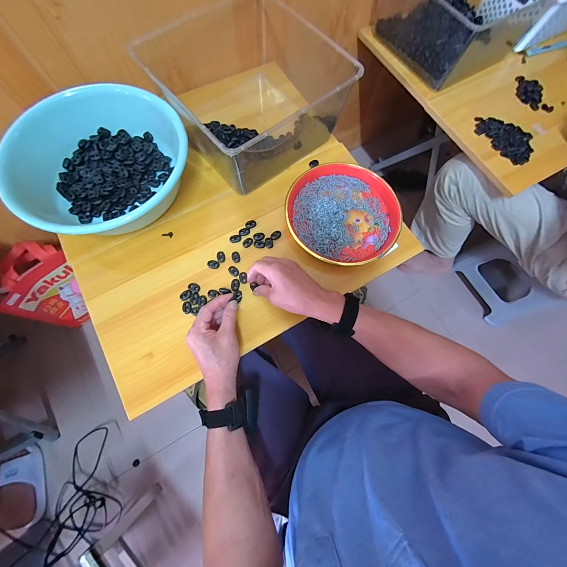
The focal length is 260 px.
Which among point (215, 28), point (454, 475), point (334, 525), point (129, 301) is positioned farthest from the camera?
point (215, 28)

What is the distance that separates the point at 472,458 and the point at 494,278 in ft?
3.550

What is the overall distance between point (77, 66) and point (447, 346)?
74.1 cm

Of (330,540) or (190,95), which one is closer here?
(330,540)

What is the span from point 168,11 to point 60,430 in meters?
1.086

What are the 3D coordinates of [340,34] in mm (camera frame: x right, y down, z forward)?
(139, -611, 641)

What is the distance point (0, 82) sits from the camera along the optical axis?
1.380ft

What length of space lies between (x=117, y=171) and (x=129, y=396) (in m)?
0.402

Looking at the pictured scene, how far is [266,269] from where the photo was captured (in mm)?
409

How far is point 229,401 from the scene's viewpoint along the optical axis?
0.364 metres

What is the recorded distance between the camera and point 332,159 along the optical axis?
567mm

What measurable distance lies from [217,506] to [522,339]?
128.0 cm

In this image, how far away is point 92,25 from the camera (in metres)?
0.422

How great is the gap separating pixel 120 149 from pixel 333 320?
1.669 ft

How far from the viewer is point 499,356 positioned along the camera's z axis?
1.107 m

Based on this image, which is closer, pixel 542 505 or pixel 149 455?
pixel 542 505

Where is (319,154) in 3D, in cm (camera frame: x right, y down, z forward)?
(7.8, -28.0, 56.7)

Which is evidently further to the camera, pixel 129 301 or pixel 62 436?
pixel 62 436

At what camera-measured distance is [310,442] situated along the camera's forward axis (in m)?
0.413

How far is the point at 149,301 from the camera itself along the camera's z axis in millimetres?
448

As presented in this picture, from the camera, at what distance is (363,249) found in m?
0.499

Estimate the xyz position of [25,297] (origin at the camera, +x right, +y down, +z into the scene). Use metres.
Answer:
(-0.653, 0.034, 0.661)

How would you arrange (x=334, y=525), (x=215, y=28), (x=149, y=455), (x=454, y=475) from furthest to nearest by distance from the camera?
(x=149, y=455)
(x=215, y=28)
(x=334, y=525)
(x=454, y=475)
